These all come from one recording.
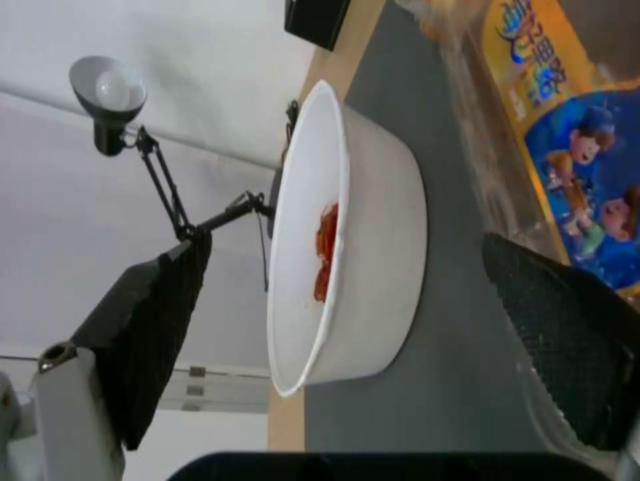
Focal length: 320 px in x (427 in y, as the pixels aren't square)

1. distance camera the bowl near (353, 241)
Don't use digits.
two hundred thirty-one millimetres
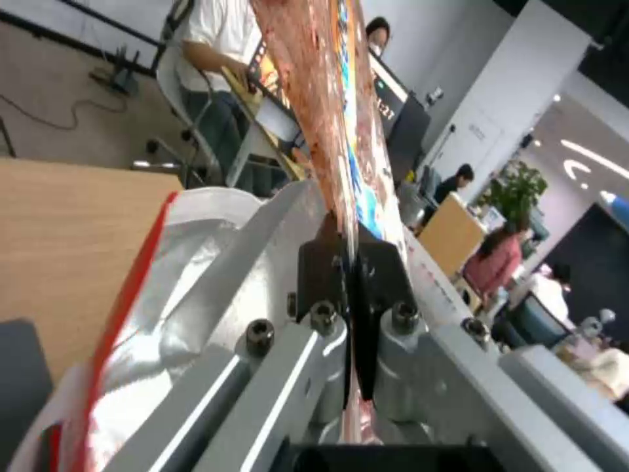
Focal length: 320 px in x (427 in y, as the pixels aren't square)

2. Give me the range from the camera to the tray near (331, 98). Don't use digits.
one hundred twenty-eight millimetres
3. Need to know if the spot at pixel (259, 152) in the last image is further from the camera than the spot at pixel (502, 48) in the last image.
no
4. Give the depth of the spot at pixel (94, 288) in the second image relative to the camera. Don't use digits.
four hundred sixty-eight millimetres
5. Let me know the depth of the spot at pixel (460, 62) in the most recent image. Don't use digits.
five thousand one hundred four millimetres
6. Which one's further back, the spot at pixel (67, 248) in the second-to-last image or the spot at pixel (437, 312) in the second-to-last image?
the spot at pixel (67, 248) in the second-to-last image
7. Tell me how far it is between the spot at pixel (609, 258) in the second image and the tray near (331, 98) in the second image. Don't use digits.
six thousand five hundred eighty-seven millimetres
